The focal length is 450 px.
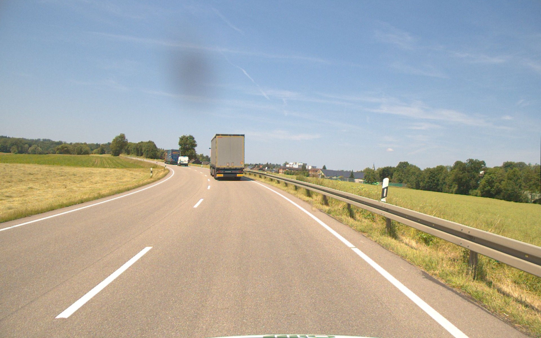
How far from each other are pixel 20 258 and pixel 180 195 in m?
15.7

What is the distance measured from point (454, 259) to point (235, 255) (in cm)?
353

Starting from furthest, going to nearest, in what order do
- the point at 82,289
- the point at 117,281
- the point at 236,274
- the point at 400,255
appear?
the point at 400,255, the point at 236,274, the point at 117,281, the point at 82,289

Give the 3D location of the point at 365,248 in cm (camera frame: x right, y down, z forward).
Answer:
(167, 145, 836)

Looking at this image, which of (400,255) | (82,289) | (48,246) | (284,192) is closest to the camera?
(82,289)

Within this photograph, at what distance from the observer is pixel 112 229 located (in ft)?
35.8

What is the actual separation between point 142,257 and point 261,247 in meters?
2.20

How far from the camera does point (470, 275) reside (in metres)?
6.33

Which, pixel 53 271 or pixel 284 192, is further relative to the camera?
pixel 284 192

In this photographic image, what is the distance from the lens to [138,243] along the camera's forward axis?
895cm

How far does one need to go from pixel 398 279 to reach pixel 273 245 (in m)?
3.04

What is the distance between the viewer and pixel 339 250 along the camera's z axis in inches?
320

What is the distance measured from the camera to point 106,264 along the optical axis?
7038mm

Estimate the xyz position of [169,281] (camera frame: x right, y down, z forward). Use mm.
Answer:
(-1413, 1468, 6080)

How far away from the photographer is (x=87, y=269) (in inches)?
263

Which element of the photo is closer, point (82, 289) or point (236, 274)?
point (82, 289)

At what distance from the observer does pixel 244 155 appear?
39.5 metres

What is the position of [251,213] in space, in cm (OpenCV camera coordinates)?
(-74, 144, 1438)

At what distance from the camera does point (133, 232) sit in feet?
34.2

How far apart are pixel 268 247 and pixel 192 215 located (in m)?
5.74

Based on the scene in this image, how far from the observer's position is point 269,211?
15.1m

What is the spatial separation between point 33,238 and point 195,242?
11.5 feet

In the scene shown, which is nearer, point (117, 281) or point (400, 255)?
point (117, 281)
